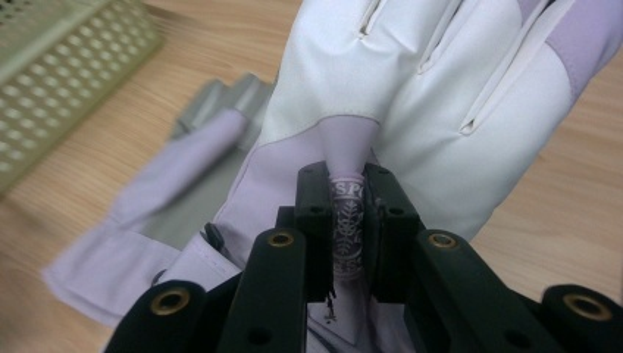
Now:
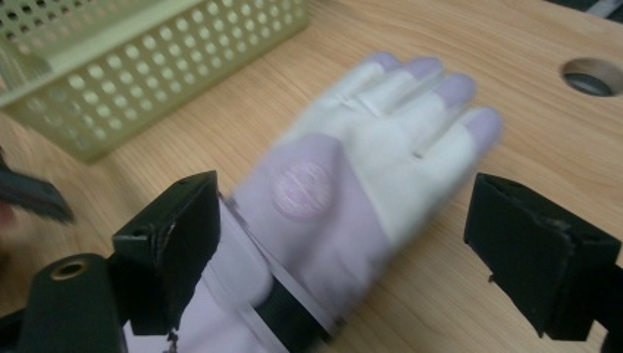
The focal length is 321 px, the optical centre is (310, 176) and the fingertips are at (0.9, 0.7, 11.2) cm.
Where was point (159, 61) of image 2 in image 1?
[28, 103]
